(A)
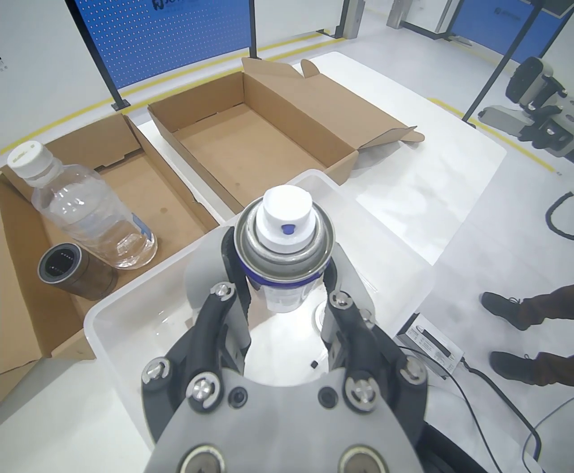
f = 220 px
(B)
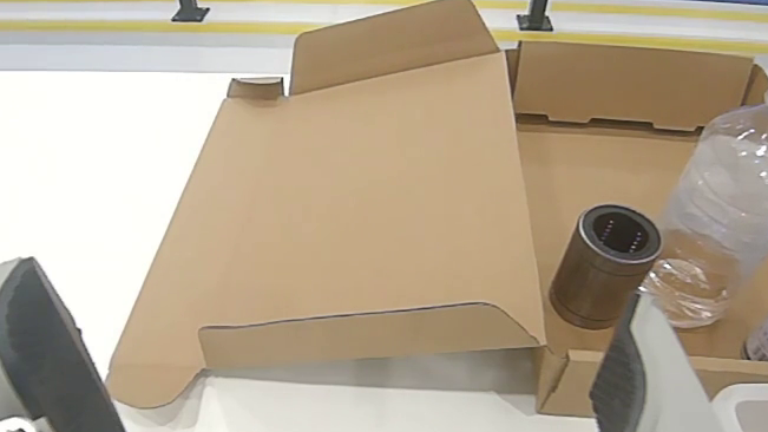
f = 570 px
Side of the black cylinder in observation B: right.
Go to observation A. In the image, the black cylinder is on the left.
